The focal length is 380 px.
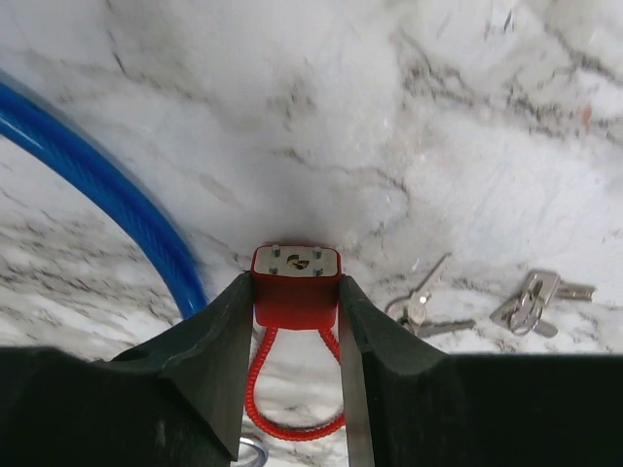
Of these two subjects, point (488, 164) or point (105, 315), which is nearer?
point (488, 164)

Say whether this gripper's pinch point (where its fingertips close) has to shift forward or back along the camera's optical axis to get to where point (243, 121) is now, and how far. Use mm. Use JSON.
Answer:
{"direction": "back", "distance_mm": 21}

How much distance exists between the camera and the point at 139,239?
0.14 m

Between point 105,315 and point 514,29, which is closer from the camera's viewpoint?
point 514,29

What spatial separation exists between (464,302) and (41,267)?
0.18 metres

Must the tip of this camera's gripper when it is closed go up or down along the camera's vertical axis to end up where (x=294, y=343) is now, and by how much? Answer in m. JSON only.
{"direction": "down", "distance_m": 0.033}

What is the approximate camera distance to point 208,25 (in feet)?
0.37

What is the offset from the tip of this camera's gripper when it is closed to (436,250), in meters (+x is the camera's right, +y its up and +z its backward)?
(0.059, 0.013, -0.015)

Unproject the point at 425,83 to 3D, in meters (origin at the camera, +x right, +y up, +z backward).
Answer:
(0.037, 0.052, -0.126)

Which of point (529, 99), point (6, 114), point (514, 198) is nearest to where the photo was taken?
point (6, 114)

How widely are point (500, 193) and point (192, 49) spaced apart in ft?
0.41

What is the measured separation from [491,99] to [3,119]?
15.5 centimetres

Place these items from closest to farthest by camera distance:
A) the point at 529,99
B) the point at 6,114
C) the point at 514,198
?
1. the point at 6,114
2. the point at 529,99
3. the point at 514,198

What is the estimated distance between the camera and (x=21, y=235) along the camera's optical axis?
0.14m

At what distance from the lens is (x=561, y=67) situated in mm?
127

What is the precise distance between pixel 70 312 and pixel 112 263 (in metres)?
0.04

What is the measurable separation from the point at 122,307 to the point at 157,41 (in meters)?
0.11

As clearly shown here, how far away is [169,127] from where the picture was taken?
127 mm

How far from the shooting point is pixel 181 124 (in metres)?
0.13

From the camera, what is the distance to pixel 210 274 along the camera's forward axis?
161 millimetres

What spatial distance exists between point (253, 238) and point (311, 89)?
0.201 feet

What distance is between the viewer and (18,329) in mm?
168

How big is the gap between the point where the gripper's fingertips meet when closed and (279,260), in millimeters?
13

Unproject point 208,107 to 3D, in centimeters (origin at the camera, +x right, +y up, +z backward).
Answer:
(-3.5, 4.3, -12.5)

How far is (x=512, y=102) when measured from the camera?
13.2cm

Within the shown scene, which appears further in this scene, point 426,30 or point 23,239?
point 23,239

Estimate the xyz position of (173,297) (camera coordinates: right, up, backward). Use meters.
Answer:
(-0.057, -0.024, -0.155)
